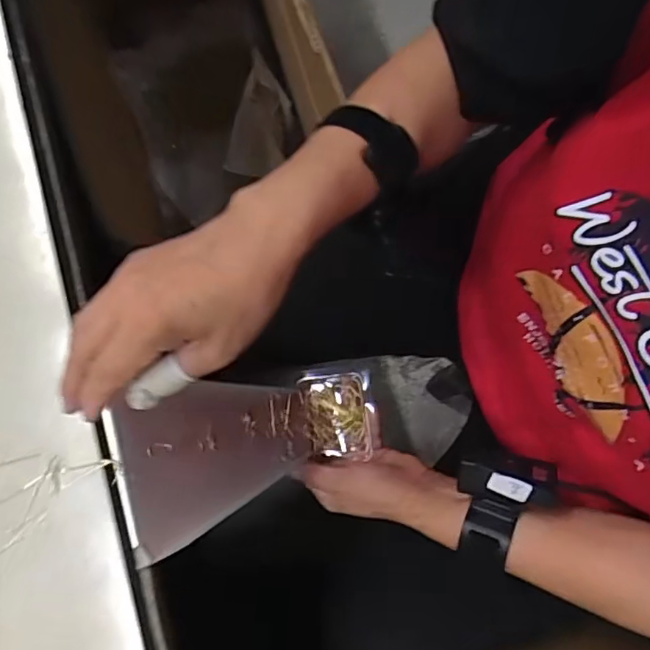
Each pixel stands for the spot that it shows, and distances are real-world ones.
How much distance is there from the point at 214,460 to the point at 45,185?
0.227 m

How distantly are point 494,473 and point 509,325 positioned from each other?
0.108 m

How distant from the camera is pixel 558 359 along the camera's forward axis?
0.345m

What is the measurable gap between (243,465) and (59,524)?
12.8 cm

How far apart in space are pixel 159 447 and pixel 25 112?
25.4 cm

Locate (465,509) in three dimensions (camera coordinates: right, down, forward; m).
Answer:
(0.109, 0.144, 0.441)

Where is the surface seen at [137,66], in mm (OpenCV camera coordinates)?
(-376, -520, 1138)

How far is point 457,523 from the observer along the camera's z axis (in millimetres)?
439

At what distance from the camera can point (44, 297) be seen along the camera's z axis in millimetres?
370

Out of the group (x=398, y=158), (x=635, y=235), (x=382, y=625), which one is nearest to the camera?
(x=635, y=235)

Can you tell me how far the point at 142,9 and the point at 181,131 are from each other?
0.278 metres

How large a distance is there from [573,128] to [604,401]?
0.504 ft

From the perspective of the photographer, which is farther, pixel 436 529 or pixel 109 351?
pixel 436 529

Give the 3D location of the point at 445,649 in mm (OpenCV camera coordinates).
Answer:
(120, 323, 563)

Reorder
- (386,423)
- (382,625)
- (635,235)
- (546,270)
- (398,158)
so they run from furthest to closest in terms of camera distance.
(386,423), (382,625), (398,158), (546,270), (635,235)

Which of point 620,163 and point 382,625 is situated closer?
point 620,163

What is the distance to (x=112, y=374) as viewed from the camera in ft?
0.935

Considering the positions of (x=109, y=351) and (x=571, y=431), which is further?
(x=571, y=431)

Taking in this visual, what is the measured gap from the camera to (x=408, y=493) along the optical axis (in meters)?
0.450

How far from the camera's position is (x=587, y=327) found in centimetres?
30.7

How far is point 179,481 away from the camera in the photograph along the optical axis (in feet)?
1.292

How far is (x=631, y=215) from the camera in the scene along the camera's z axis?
0.873 ft

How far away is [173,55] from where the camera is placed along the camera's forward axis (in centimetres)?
136.1
